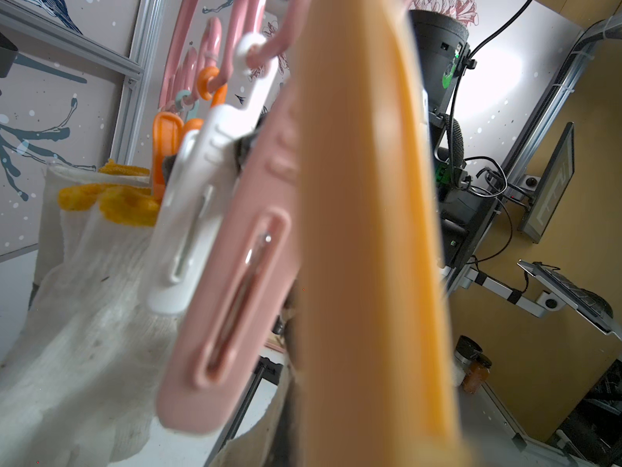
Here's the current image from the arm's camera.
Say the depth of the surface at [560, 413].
104.2 cm
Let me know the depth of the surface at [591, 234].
82.4 cm
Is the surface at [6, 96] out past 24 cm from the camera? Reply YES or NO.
YES
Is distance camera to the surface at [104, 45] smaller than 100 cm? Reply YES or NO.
YES
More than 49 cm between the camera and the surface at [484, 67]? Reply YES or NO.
YES
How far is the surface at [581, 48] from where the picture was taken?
63.1 cm
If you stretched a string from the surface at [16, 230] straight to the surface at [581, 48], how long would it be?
135.7 cm
